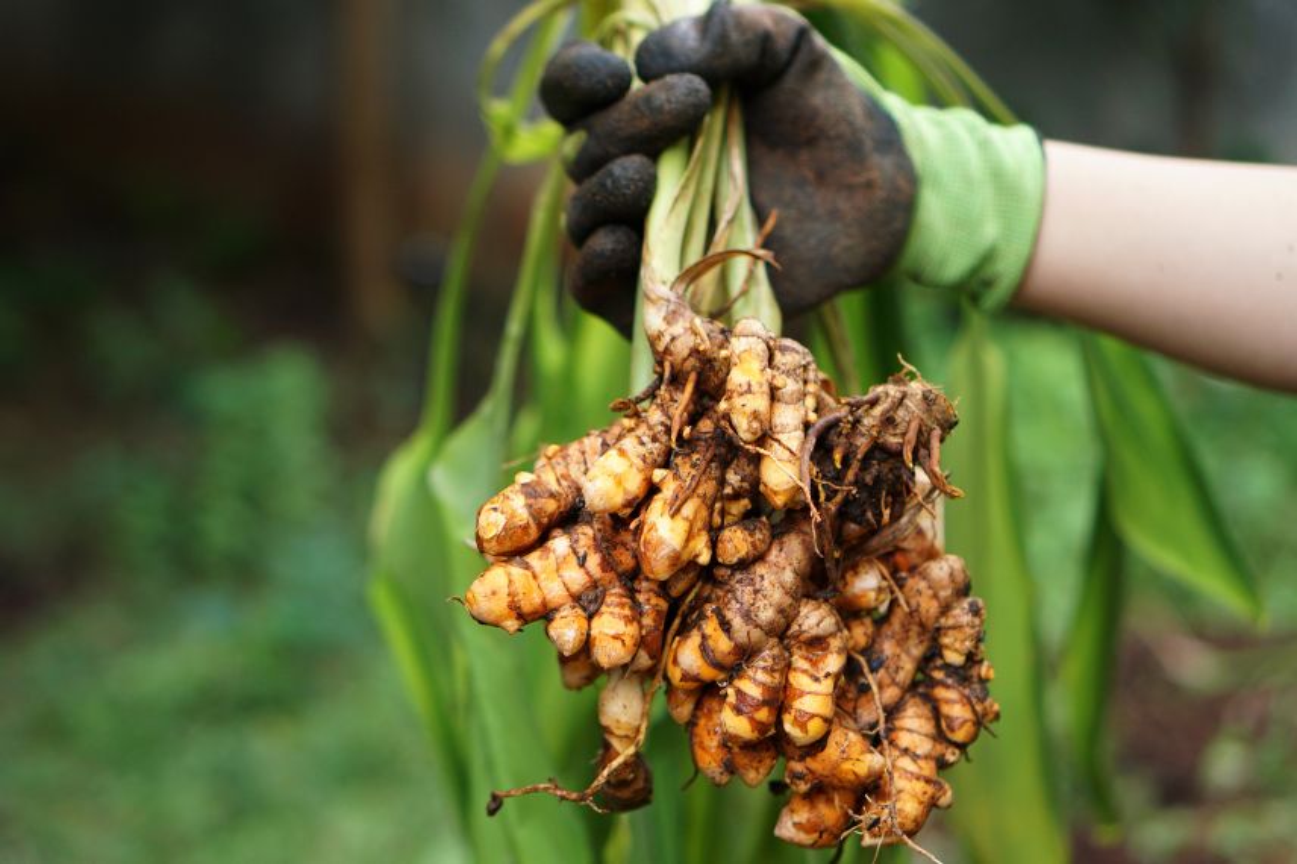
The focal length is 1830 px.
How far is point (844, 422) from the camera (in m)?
0.64
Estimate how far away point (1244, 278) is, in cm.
72.9
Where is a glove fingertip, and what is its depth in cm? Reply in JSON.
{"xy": [608, 275], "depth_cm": 72.7}
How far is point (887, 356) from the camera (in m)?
0.89
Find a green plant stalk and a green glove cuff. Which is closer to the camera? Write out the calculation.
Green plant stalk: pixel (453, 306), depth ~ 89.8 cm
Green glove cuff: pixel (965, 197), depth ~ 76.2 cm
Comparison: 76.2 < 89.8
Closer to the camera: green glove cuff
